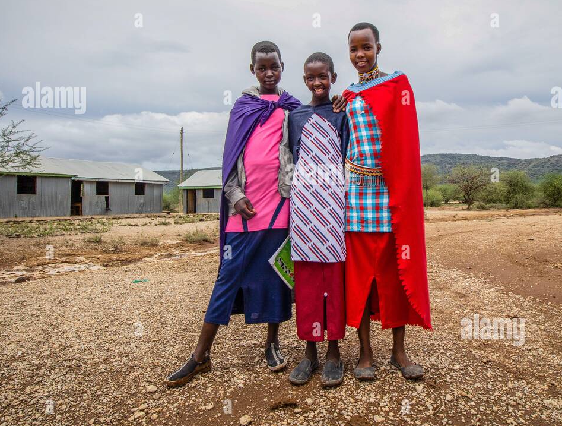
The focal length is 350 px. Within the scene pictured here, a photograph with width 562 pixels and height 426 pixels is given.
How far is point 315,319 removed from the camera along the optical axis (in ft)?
8.16

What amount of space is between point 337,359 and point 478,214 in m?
20.6

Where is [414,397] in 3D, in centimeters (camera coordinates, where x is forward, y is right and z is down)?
(219, 85, 117)

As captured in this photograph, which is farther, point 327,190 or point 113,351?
point 113,351

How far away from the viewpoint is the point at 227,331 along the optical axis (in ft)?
12.3

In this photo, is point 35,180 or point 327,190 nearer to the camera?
point 327,190

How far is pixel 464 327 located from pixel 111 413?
10.2 ft

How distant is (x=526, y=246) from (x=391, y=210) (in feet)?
23.1

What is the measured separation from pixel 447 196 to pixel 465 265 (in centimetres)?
3247

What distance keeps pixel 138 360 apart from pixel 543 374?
3127 millimetres

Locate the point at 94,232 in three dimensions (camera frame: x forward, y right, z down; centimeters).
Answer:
(1360, -669, 69)

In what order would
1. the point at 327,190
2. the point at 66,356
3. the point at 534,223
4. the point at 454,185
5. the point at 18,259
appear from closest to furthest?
the point at 327,190, the point at 66,356, the point at 18,259, the point at 534,223, the point at 454,185

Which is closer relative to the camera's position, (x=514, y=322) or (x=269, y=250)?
(x=269, y=250)

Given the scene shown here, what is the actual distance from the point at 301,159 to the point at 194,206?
29362 millimetres

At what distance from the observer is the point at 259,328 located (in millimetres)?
3792

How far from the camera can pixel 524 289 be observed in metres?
4.65

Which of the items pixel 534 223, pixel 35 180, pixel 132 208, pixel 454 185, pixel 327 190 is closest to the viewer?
pixel 327 190

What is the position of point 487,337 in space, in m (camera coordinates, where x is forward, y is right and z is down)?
(3.15, 1.94, 1.17)

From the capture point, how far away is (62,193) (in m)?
24.2

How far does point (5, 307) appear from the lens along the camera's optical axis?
4.70 meters

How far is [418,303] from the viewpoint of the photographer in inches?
92.2

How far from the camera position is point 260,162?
105 inches

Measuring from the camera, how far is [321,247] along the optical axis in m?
2.42
